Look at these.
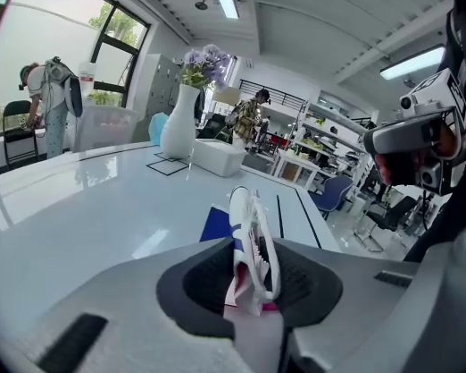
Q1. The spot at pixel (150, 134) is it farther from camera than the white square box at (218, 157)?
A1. Yes.

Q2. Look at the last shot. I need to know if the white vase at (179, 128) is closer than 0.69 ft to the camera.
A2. No.

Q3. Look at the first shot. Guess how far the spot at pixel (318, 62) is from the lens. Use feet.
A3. 6.1 ft.

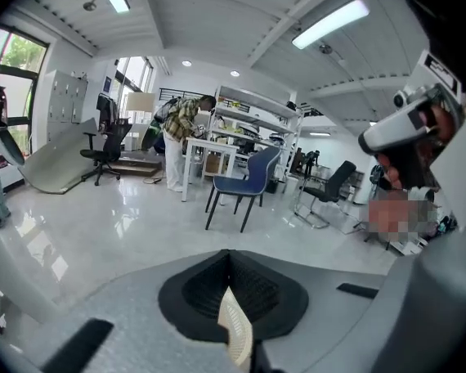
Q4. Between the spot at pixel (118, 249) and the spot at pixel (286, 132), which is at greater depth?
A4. The spot at pixel (286, 132).

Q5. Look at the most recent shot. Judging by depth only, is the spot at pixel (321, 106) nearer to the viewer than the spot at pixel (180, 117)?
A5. No.

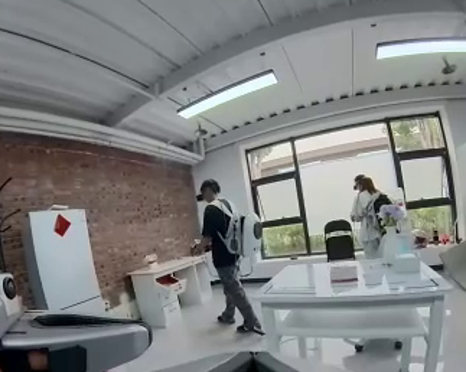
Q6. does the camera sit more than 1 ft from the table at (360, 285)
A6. Yes.

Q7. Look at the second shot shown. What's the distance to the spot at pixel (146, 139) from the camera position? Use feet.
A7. 4.3 ft.

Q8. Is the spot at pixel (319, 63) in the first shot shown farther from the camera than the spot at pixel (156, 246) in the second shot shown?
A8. Yes.

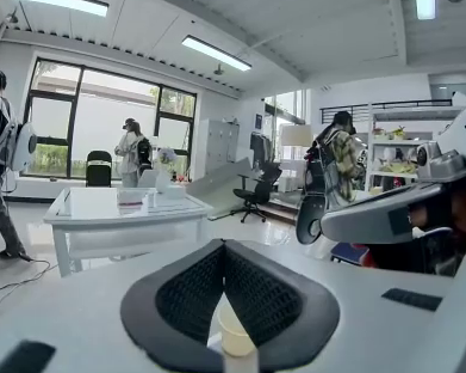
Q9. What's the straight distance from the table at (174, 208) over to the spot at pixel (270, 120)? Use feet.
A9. 18.9 ft.

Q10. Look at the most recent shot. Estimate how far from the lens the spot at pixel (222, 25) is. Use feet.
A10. 5.7 ft.

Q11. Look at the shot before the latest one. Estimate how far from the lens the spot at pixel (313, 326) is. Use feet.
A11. 2.7 ft.

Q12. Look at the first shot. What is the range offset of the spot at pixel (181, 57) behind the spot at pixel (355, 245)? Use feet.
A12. 3.4 ft.

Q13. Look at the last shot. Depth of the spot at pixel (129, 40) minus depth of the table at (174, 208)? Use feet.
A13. 4.0 ft.

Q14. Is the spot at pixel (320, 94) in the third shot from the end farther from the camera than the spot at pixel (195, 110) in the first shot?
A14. No.

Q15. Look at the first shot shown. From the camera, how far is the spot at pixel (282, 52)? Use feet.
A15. 6.8 ft.

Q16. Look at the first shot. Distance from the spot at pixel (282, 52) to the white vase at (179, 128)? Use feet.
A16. 11.6 ft.

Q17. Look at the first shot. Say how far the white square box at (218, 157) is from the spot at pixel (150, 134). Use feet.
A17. 1.0 ft.

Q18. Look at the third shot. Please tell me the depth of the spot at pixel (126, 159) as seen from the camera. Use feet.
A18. 10.9 ft.

